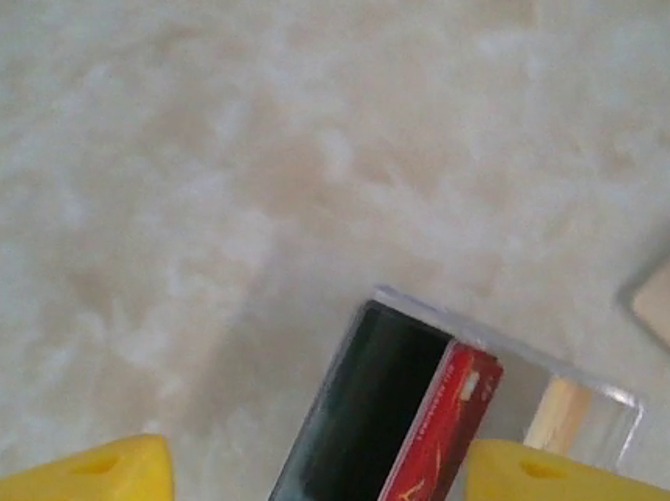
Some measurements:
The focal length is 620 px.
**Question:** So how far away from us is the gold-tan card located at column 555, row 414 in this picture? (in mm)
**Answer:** 212 mm

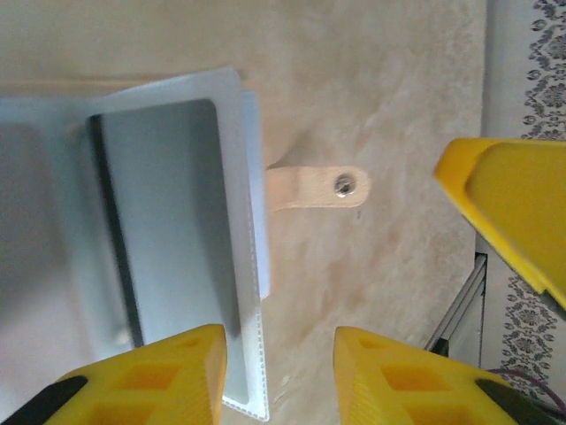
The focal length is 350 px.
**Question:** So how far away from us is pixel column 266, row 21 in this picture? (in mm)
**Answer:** 163 mm

